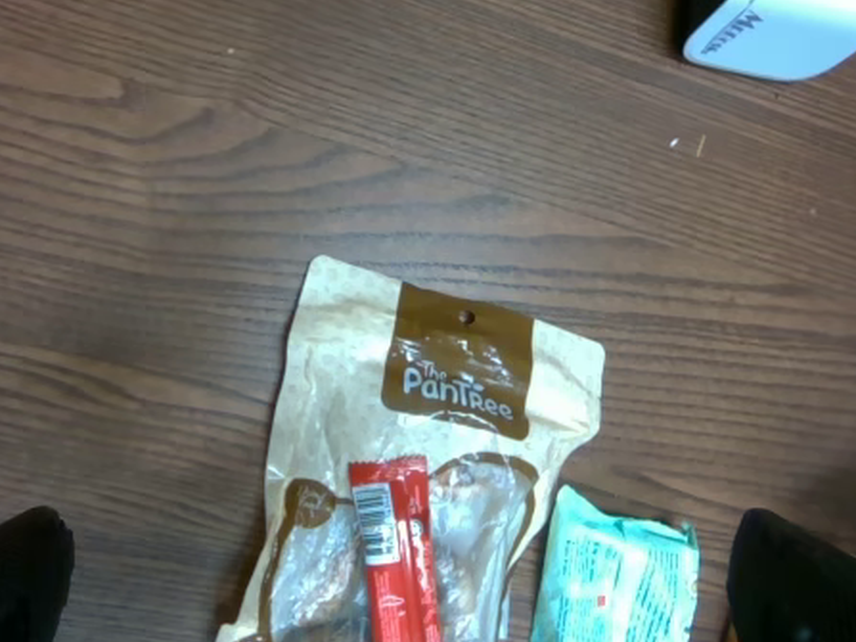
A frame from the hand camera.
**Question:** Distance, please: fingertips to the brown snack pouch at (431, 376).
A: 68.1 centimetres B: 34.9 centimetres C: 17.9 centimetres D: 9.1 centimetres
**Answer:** C: 17.9 centimetres

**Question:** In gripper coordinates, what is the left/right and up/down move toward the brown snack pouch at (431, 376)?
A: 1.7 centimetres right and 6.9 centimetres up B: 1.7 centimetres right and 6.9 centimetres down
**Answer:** B: 1.7 centimetres right and 6.9 centimetres down

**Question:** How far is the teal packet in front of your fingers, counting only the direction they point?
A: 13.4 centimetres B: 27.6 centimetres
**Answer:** A: 13.4 centimetres

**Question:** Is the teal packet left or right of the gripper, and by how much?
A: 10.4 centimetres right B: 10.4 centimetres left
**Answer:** A: 10.4 centimetres right

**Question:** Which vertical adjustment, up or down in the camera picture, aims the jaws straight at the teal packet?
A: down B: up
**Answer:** A: down

